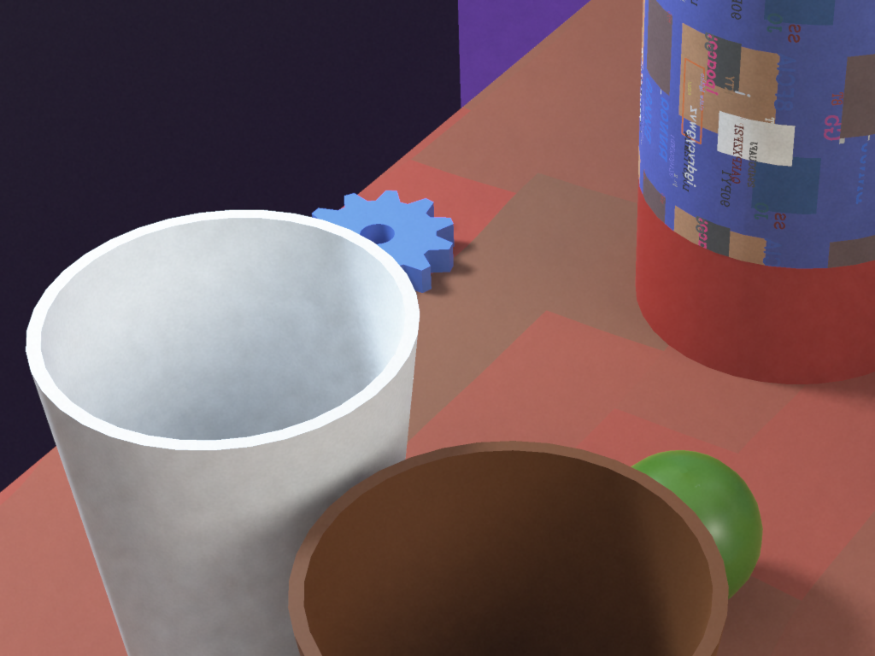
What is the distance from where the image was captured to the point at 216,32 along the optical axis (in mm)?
1117

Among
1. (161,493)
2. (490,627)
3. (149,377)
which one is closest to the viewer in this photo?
(161,493)

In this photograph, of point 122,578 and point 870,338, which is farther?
point 870,338

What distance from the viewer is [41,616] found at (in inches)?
21.83

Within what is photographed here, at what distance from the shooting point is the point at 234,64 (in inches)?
44.85

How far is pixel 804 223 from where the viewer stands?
1.915ft

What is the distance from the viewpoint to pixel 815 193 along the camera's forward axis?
22.75 inches

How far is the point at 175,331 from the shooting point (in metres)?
0.510

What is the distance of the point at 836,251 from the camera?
0.590 metres

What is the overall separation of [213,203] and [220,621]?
0.705 m

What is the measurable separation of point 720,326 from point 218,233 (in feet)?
0.563

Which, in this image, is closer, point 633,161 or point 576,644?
point 576,644

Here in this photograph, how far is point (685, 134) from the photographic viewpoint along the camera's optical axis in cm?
58.6

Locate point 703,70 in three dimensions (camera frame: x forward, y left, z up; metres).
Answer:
(0.570, -0.068, 0.066)

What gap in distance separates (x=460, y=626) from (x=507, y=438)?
0.433ft

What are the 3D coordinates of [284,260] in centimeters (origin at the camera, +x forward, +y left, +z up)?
(50.3, 3.5, 1.5)

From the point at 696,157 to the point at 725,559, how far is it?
11.7 cm
